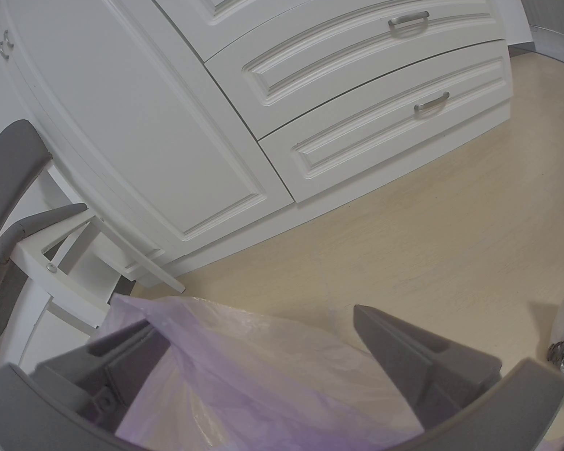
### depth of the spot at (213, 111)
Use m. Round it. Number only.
0.31

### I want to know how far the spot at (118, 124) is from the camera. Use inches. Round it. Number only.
11

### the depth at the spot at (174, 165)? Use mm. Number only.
370

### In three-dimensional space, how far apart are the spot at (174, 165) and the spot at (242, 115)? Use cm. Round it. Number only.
19

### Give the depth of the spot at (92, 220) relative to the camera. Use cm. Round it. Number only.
35

